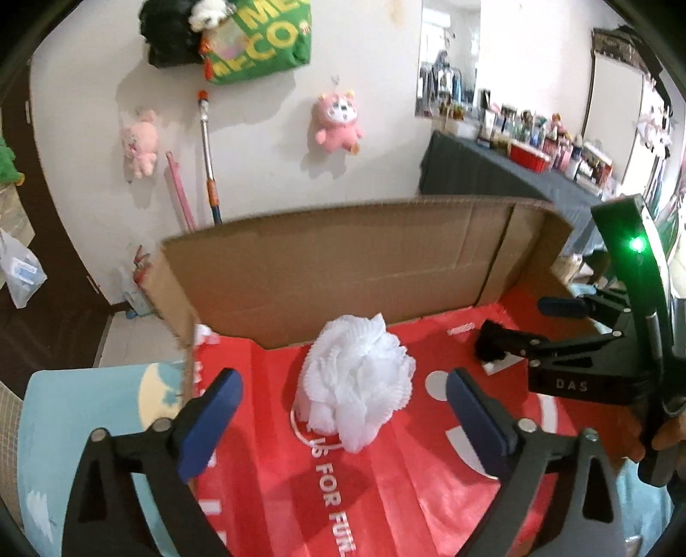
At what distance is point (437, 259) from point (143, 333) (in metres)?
1.46

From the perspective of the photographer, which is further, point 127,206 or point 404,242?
point 127,206

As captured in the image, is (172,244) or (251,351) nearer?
(172,244)

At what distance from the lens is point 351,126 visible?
0.80 metres

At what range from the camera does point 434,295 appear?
250 mm

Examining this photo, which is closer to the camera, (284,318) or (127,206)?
(284,318)

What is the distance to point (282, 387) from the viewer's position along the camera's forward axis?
21.8cm

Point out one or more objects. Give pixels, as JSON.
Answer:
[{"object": "white mesh pouf", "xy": [356, 382]}]

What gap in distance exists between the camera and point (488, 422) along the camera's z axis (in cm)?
7.0

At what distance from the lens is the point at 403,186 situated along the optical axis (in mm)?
1110

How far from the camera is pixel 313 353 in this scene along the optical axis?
0.18 metres

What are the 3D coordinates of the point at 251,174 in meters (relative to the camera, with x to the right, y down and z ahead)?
(-0.365, -0.489, 0.916)

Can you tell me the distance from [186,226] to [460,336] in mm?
1147

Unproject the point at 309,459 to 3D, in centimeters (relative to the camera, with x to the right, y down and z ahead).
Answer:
(-2.6, 12.6, 17.6)

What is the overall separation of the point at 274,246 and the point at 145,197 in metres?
1.10

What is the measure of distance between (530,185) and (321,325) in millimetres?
703

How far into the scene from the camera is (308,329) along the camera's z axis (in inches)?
9.37

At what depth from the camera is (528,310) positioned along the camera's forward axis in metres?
0.26
